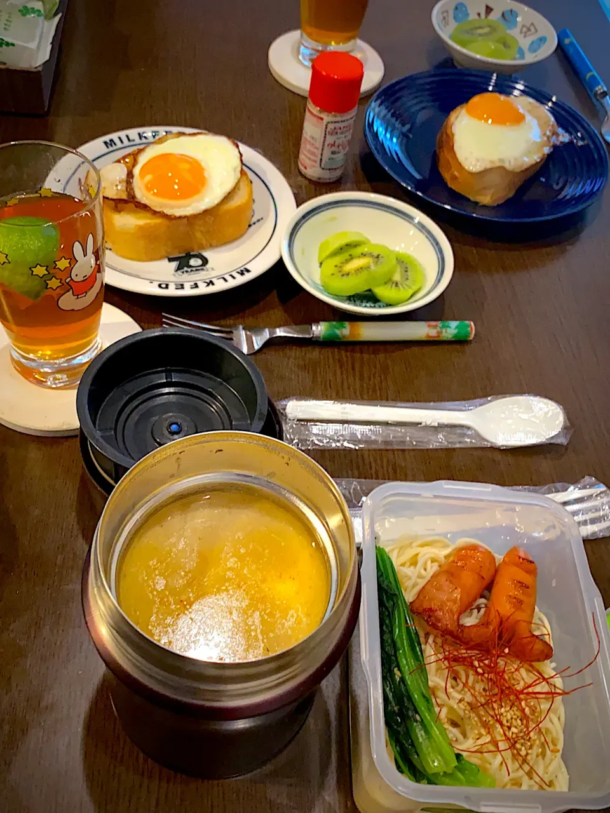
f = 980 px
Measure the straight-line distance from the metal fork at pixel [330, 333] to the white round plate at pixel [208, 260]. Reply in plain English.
It's about 9.3 centimetres.
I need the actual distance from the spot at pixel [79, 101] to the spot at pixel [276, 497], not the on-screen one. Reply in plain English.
About 41.0 centimetres apart.
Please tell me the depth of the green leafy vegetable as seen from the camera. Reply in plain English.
44.6 centimetres, roughly.
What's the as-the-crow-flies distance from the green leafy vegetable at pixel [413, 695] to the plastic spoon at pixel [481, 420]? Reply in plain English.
Close to 17.1 centimetres.
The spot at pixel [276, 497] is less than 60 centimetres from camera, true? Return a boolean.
True
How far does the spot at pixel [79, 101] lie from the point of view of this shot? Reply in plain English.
I'd say 69.9 centimetres.
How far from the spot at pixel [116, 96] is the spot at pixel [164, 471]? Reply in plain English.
Somewhere around 40.5 centimetres.
